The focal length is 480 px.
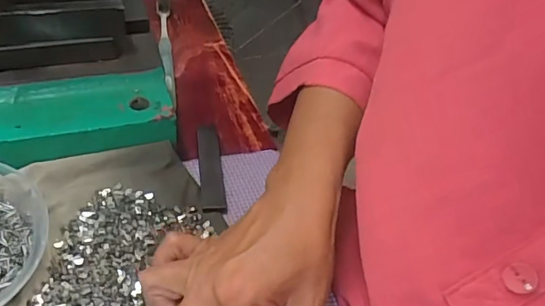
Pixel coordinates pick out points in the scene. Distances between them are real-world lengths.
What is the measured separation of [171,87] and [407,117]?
0.886 ft

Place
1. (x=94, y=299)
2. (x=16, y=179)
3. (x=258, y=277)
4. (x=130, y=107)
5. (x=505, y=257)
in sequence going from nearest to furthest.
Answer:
(x=505, y=257), (x=258, y=277), (x=94, y=299), (x=16, y=179), (x=130, y=107)

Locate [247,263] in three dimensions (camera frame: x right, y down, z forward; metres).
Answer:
(-0.014, 0.060, 0.255)

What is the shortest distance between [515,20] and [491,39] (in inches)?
0.41

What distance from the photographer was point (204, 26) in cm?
55.5

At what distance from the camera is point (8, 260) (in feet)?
0.929

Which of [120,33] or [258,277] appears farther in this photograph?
[120,33]

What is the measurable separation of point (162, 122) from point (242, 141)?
0.307 feet

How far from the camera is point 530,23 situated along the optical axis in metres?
0.212

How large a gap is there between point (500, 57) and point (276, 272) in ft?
0.460

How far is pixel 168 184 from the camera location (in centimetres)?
36.7

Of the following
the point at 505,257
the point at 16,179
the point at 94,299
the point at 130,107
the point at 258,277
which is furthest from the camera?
the point at 130,107

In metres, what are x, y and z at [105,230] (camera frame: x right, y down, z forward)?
(-0.117, 0.054, 0.320)

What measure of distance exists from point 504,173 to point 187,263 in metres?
0.170

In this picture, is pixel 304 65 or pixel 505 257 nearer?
pixel 505 257

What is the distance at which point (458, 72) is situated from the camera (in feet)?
0.751

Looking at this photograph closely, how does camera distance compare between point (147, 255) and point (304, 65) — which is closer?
point (147, 255)

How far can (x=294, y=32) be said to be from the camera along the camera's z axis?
49.09 inches

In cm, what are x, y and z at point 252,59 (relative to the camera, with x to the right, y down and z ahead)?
(-5.5, -21.9, 119.4)

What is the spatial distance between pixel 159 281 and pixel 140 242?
0.180 ft

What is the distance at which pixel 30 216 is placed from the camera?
1.002 ft

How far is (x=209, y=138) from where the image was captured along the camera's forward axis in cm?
42.1

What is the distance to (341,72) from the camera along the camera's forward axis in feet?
1.137
